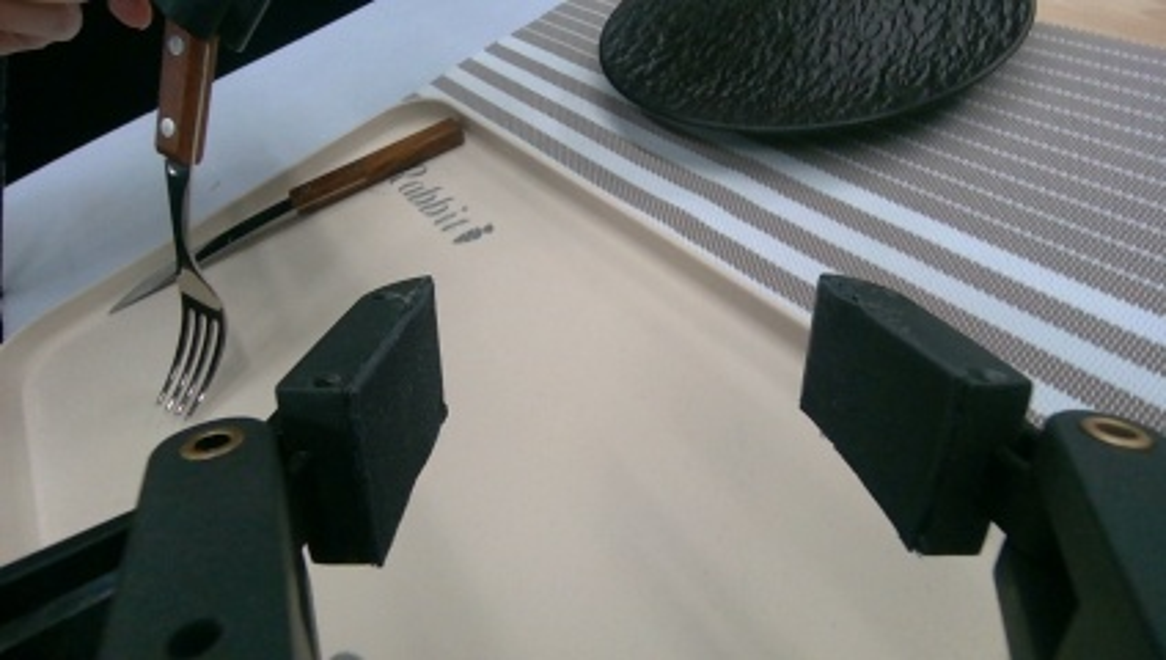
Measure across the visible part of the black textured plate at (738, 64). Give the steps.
Real span ~ 17.6 cm
Edge pixels: (603, 67), (994, 67)
Span in the image = 994 - 603 = 391 px
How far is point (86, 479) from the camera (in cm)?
23.8
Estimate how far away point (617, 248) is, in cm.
25.6
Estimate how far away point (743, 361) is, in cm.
20.9
